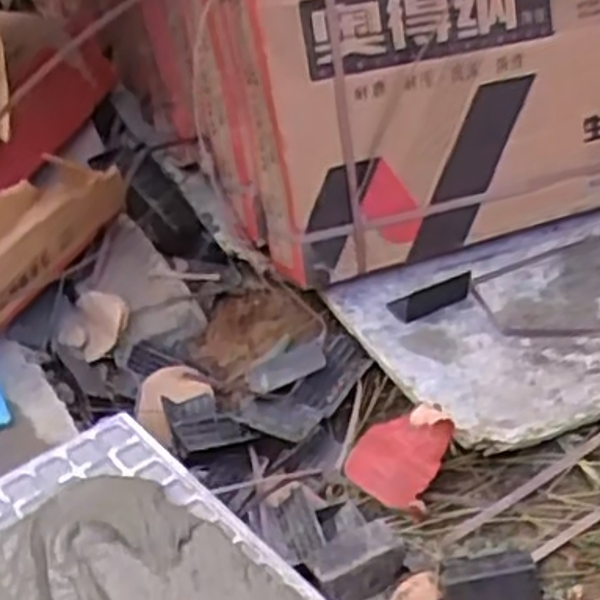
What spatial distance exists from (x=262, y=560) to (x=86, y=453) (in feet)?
0.563

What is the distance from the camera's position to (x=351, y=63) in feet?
3.261

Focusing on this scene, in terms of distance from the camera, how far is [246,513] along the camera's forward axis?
90.2 cm

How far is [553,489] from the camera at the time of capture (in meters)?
0.868

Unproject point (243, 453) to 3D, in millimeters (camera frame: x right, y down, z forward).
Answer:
(-57, 159, 966)

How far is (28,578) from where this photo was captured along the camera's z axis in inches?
24.20

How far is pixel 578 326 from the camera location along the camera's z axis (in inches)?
39.39

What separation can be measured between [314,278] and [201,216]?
8.78 inches

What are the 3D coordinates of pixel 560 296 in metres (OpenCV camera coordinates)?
(0.293, -0.003, 1.047)

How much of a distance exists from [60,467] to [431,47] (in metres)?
0.595

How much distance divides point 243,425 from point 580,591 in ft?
1.246

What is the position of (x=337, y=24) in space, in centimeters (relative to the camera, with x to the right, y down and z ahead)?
(4.1, -26.5, 98.2)

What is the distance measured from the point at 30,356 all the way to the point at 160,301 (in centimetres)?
15.1

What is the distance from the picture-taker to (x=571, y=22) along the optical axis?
1.087 meters

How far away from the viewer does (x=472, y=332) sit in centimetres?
99.4

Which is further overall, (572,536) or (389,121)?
(389,121)

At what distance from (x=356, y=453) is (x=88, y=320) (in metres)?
0.350

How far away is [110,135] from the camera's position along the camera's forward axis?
1408 millimetres

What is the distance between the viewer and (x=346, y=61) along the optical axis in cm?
99.1
